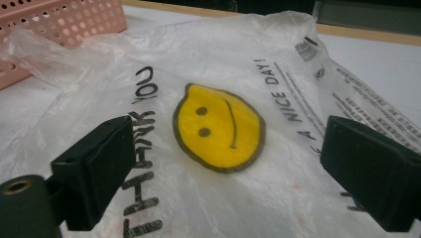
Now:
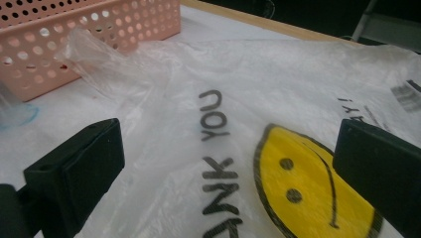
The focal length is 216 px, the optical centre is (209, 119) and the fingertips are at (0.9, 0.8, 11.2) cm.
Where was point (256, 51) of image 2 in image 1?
[186, 31]
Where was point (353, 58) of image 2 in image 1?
[265, 25]
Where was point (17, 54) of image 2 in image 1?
out of view
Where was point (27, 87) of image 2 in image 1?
out of view
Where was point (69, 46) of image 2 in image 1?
[11, 44]
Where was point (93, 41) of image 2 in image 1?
[34, 37]
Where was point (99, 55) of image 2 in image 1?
[41, 48]
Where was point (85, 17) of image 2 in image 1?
[25, 18]
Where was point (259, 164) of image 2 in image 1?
[178, 114]
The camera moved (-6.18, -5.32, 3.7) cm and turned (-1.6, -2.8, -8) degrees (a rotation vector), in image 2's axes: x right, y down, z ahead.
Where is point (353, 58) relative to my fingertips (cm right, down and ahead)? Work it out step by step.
In image 1: (265, 25)
Lens distortion: small
With the camera's turn undone = (265, 25) rotated by (1.6, 2.8, 8) degrees = (291, 26)
Parallax in x = 291 - 353 = -62 px
Pixels from centre = 291 - 209 = 82 px
Depth = (focal length * move right - pixels from centre * move ahead) / parallax = (216 * (-6.18) - 82 * 3.7) / (-62) = (-1334.88 - 303.4) / (-62) = -1638.28 / (-62) = 26.4 cm
Right of the camera ≈ 17.8 cm
Down from the camera ≈ -7.6 cm
From the fingertips = (right, down, depth) - fingertips = (17.8, -7.6, 26.4) - (0.9, 0.8, 11.2) = (16.9, -8.4, 15.2) cm
Would the fingertips close on that exact spot? no
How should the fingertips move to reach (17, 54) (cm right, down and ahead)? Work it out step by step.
In image 1: out of view, so can't triangulate
Estimated depth ≈ 22.5 cm
Right of the camera ≈ -20.2 cm
Down from the camera ≈ -6.9 cm
From the fingertips = (right, down, depth) - fingertips = (-20.2, -6.9, 22.5) - (0.9, 0.8, 11.2) = (-21.1, -7.7, 11.3) cm
Would the fingertips close on that exact spot? no
